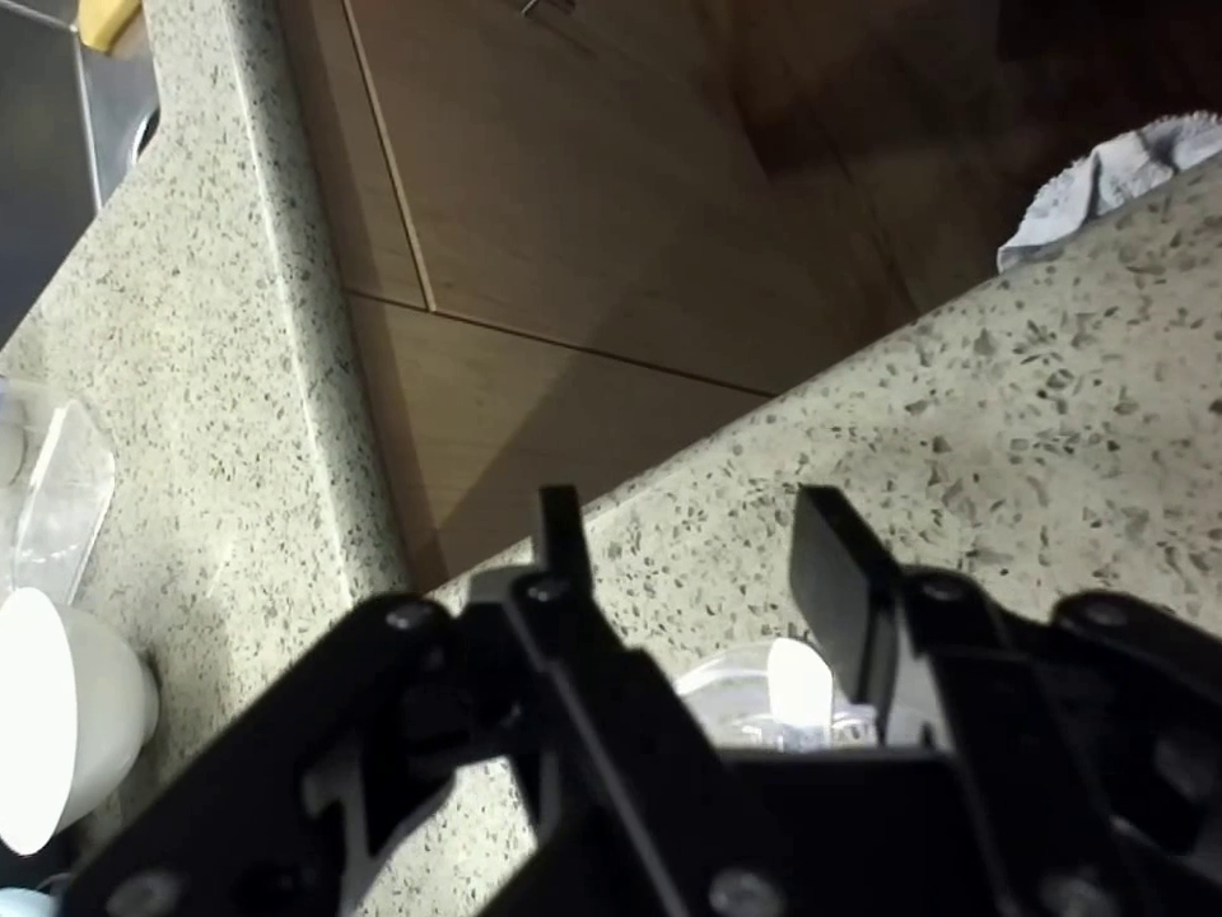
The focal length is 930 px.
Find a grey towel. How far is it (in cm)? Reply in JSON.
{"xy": [1109, 177], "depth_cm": 28.3}
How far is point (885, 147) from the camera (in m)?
1.135
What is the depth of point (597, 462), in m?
0.586
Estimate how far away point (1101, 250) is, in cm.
21.1
